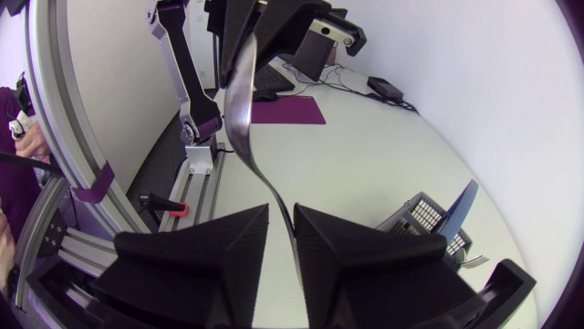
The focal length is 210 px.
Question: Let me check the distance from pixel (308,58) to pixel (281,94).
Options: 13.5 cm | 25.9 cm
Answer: 25.9 cm

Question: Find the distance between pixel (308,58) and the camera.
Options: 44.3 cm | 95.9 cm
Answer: 95.9 cm

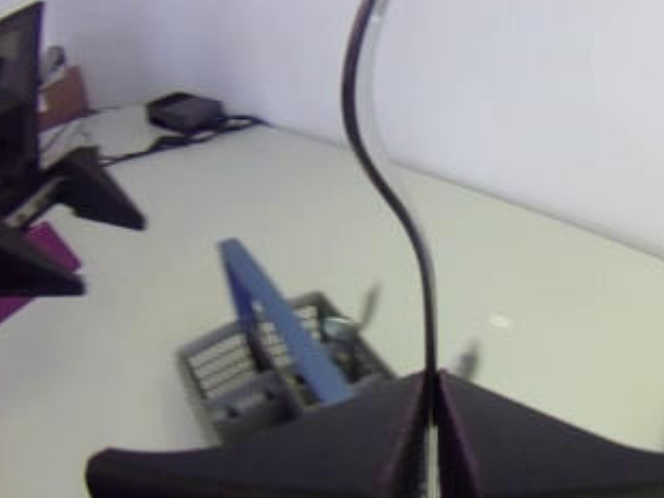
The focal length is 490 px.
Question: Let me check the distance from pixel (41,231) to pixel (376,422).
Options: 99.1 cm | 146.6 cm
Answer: 99.1 cm

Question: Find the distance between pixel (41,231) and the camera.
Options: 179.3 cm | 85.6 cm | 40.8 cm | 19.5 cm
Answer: 85.6 cm

